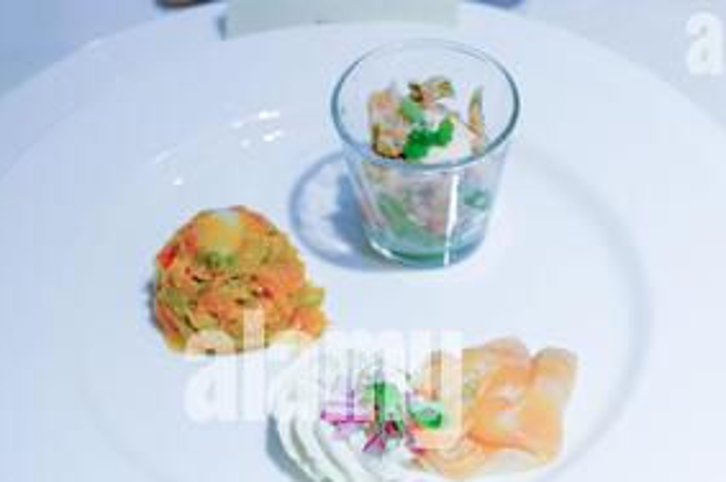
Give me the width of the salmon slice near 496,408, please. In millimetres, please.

54 millimetres

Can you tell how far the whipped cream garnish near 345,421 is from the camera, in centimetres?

54.7 centimetres

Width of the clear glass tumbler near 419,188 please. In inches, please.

2.2 inches

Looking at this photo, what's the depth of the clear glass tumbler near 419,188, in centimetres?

59.8 centimetres

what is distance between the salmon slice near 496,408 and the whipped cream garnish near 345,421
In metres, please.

0.049 metres

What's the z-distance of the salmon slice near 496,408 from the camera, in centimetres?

55.6 centimetres

